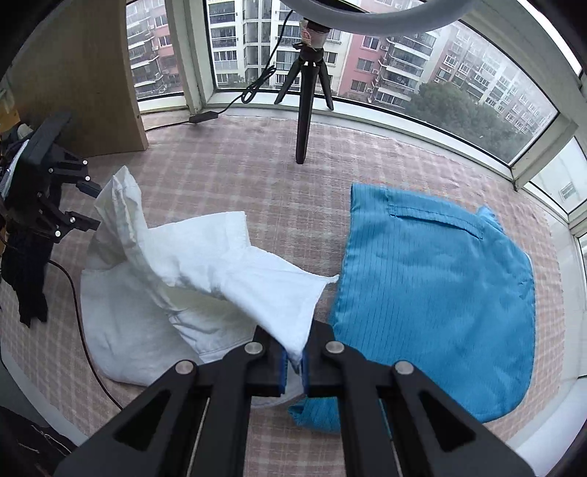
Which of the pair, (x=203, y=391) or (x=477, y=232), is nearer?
(x=203, y=391)

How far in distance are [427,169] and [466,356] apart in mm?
346

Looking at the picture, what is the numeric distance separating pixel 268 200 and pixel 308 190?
59 mm

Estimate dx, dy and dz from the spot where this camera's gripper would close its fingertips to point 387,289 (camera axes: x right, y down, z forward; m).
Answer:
(0.074, 0.000, 0.040)

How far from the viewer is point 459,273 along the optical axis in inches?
7.15

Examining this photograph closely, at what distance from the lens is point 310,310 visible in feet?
0.316

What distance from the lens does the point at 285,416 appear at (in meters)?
0.205

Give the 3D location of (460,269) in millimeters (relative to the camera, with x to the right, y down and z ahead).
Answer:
(169, 25, 183)

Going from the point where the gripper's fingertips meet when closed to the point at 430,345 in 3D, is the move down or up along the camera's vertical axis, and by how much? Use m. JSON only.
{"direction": "down", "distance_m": 0.053}

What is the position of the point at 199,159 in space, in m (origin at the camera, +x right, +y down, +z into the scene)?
(-0.152, -0.138, 0.326)

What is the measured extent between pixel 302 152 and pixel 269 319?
0.291m

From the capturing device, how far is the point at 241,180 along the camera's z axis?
31.4 centimetres

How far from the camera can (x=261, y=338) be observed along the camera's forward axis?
0.277 feet

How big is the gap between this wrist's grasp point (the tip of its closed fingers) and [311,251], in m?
0.159

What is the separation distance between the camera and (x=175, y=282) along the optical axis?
12.2 centimetres

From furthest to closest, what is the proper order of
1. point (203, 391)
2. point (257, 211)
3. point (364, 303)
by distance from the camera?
point (257, 211) > point (364, 303) > point (203, 391)

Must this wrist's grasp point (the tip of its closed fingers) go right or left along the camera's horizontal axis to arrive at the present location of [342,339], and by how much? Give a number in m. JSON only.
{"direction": "right", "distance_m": 0.037}

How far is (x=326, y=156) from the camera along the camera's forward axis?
34.4 centimetres

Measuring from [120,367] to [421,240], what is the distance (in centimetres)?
33.4

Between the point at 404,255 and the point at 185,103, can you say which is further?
the point at 185,103

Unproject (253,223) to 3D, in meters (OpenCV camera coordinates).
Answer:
(-0.053, -0.028, 0.292)

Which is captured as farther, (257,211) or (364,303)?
(257,211)

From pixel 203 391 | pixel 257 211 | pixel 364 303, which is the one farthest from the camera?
pixel 257 211

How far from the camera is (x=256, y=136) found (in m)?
0.349

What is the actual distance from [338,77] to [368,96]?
0.291 ft

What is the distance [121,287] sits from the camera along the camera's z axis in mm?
193

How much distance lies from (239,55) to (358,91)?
29.4cm
